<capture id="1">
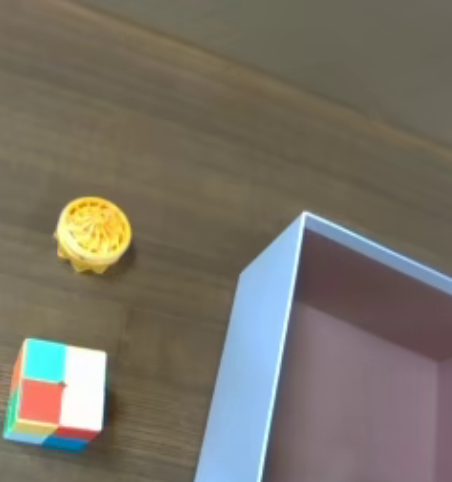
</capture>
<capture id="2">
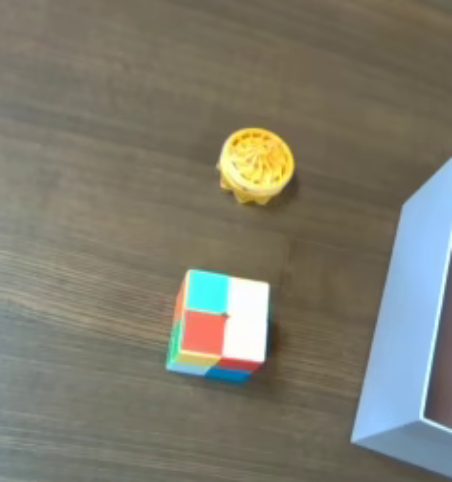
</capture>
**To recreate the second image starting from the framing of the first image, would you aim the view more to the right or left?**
left

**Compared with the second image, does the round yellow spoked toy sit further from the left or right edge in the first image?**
right

